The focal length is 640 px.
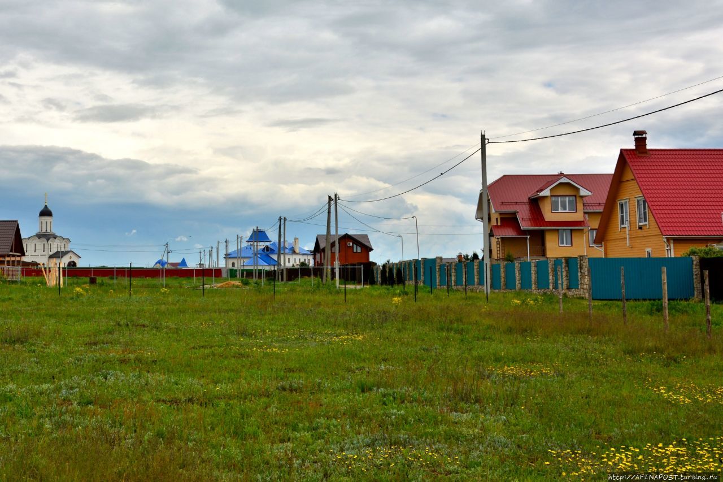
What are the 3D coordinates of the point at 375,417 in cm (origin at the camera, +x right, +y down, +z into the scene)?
(20, 249, 904)

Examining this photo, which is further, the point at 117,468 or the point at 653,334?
the point at 653,334

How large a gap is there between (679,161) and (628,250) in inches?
224

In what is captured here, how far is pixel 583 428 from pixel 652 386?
132 inches

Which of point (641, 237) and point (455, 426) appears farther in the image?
point (641, 237)

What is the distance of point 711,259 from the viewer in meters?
28.2

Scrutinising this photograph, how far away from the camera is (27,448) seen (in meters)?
7.31

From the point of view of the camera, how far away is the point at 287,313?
23969 mm

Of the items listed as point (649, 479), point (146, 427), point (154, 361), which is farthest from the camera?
point (154, 361)

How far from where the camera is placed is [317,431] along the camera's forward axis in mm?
8336

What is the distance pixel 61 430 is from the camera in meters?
8.17

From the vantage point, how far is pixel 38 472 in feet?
21.3

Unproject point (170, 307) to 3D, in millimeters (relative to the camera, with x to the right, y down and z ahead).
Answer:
(-8003, 2774, 26891)

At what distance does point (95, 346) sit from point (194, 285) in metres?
39.1

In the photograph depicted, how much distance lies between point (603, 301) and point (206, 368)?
2248cm

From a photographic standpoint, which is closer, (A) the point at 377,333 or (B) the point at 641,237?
(A) the point at 377,333

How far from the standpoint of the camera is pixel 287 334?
1838cm

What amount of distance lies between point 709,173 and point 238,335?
2931cm

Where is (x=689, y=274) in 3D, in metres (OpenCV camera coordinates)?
(14.98, 1.52, 29.22)

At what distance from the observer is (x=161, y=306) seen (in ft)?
90.2

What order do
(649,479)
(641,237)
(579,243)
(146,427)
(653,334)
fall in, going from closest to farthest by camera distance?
(649,479)
(146,427)
(653,334)
(641,237)
(579,243)

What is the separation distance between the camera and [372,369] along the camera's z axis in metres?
12.8

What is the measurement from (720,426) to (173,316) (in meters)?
18.8
